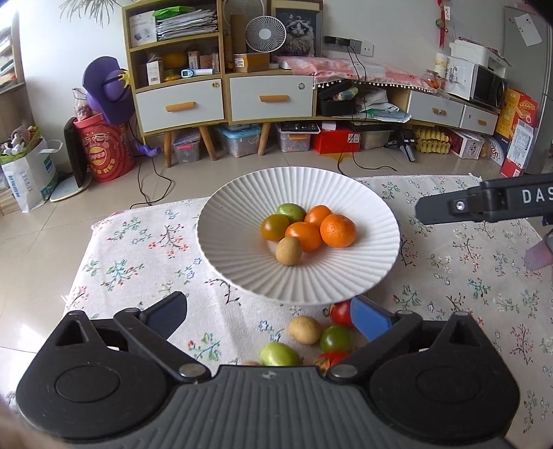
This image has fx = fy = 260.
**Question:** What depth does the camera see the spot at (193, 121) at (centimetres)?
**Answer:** about 94.8 cm

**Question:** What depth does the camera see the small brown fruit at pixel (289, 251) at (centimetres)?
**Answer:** about 23.6 cm

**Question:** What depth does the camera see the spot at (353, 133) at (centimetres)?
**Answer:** about 111.9 cm

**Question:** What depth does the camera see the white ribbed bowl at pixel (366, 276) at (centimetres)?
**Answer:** about 20.4 cm

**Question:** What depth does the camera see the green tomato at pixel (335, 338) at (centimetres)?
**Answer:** about 18.2 cm

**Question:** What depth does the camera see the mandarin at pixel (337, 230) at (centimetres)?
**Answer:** about 23.7 cm

